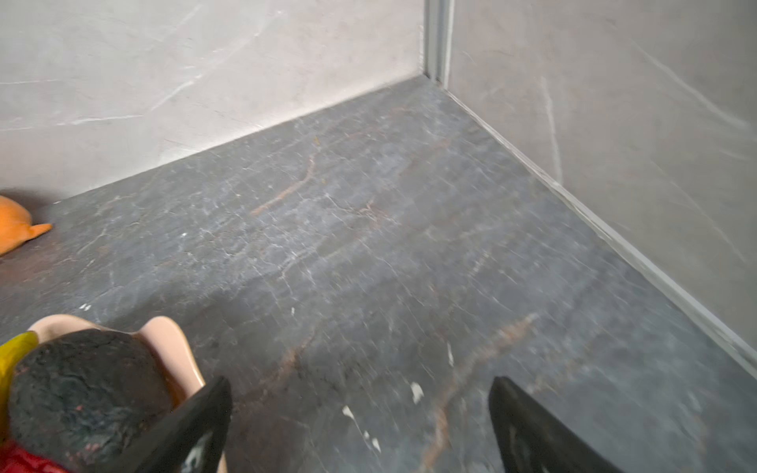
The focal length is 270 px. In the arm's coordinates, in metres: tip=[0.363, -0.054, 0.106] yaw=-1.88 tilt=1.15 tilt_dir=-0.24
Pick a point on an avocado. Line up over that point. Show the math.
Avocado: at (81, 389)
Spot straight below the gripper: (391, 423)
Offset right in the picture ≈ -0.145 m
Offset up in the picture ≈ 0.006 m
Picture right, in the arm's axes = (cos(yaw), sin(yaw)) = (cos(-1.88), sin(-1.88)) = (-0.304, -0.953)
Picture up, in the arm's axes = (-sin(yaw), cos(yaw)) = (0.953, -0.304)
Move = offset right × picture right + offset up × picture up = -0.145 × (-0.304, -0.953) + 0.006 × (0.953, -0.304) = (0.050, 0.136) m
New position = tip + move = (0.363, -0.054) + (0.050, 0.136) = (0.413, 0.082) m
Distance to move = √(0.050² + 0.136²) = 0.145 m
Already lined up (within 0.02 m)? 0.145 ≥ 0.02, so no
